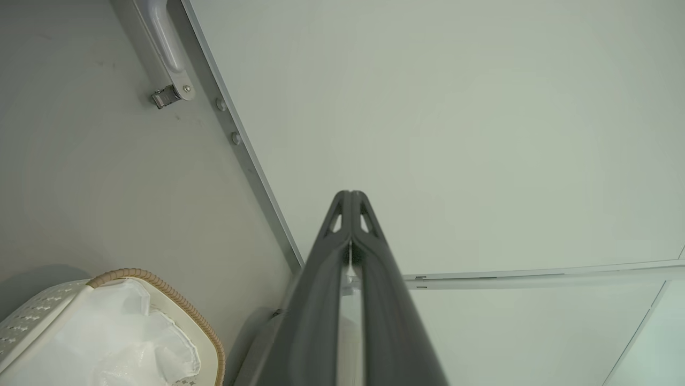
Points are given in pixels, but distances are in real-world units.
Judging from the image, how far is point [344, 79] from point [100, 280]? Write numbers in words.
nineteen inches

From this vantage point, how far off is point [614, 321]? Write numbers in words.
thirty inches

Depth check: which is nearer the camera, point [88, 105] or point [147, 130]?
point [88, 105]

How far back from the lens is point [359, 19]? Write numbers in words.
eighteen inches

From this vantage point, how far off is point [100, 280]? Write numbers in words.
eleven inches

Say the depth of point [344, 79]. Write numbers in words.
twenty-one inches

